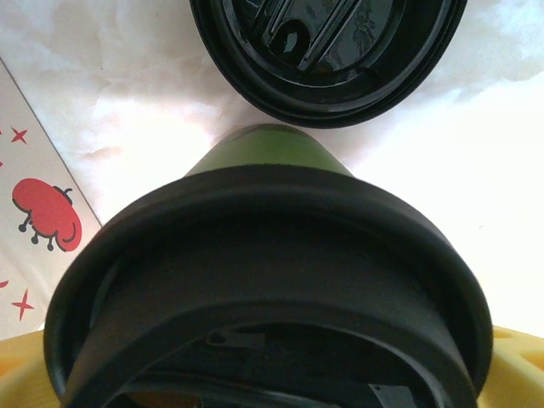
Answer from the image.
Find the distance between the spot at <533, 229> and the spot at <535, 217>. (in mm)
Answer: 8 mm
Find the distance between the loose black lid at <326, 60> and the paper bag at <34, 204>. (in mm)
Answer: 135 mm
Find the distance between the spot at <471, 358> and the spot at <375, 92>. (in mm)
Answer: 88 mm
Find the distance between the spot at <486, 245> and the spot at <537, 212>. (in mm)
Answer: 29 mm
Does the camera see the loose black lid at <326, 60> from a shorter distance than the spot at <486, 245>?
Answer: yes
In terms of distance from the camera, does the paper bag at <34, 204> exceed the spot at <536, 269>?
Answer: no
